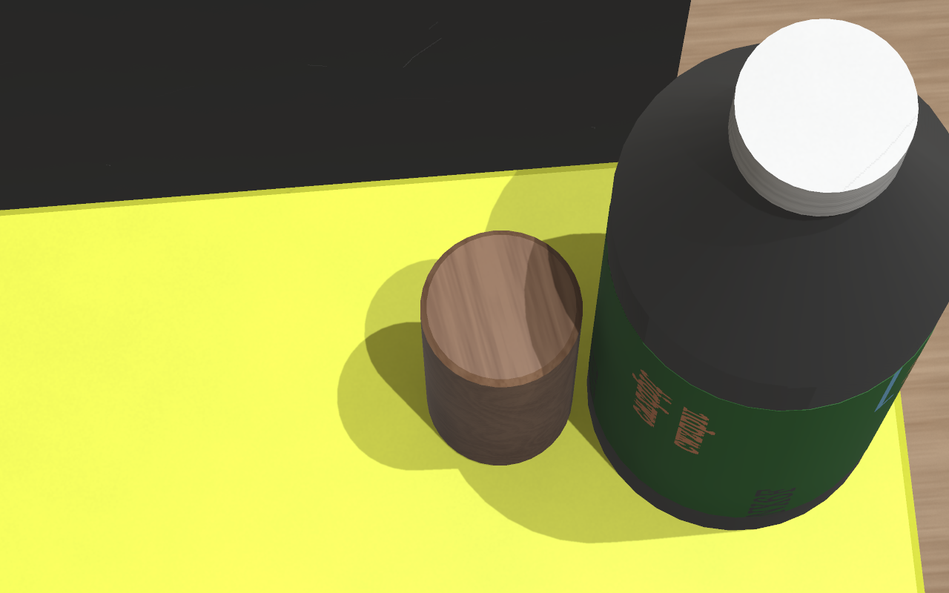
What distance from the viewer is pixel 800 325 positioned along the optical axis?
52.6cm

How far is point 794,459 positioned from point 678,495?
0.171 ft

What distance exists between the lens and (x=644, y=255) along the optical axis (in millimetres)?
537

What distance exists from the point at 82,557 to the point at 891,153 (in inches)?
9.80

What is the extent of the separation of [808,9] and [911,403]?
22.4 centimetres

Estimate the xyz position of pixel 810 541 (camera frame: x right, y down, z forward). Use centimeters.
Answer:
(7.4, 5.4, 66.6)

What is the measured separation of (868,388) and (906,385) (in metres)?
1.026

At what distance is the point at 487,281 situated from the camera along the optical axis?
603mm

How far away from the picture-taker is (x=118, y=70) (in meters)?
1.212

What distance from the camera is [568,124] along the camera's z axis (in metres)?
1.324

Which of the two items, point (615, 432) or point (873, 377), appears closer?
point (873, 377)

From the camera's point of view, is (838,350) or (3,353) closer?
(838,350)

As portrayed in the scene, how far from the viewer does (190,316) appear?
2.232 feet

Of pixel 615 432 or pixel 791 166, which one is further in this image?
pixel 615 432

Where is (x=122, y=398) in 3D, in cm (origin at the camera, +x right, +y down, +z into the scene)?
(-7.9, 2.3, 67.5)

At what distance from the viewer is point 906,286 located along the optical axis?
0.528 metres

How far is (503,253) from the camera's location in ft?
1.985

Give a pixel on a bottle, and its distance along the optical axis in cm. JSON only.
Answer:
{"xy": [767, 274], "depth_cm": 51.8}
